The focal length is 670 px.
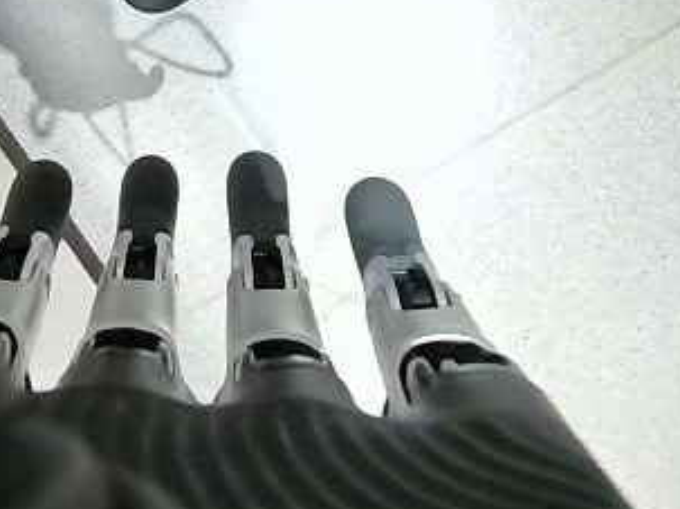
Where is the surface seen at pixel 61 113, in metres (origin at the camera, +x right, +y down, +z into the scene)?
(-0.234, -0.121, 0.534)

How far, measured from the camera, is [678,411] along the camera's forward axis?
706 millimetres

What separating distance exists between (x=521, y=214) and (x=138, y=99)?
1.117 ft

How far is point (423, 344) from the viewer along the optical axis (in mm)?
96

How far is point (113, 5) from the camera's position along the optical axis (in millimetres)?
520

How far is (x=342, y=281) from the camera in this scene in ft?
2.05

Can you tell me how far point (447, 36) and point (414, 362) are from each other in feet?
1.73

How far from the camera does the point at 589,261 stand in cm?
65.5

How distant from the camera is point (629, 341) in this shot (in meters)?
0.68

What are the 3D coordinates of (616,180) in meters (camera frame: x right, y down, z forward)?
(0.219, -0.065, 0.637)

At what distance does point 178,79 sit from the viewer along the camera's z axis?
548mm

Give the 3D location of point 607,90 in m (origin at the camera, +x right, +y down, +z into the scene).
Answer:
(0.208, -0.136, 0.614)

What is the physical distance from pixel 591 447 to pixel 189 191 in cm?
42.9

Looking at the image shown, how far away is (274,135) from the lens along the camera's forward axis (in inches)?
22.71

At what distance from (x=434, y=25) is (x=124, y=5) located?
0.26 meters

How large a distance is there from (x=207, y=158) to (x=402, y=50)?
18.3cm

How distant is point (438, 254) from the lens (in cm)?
63.3

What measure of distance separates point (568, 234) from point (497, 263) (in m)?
0.06
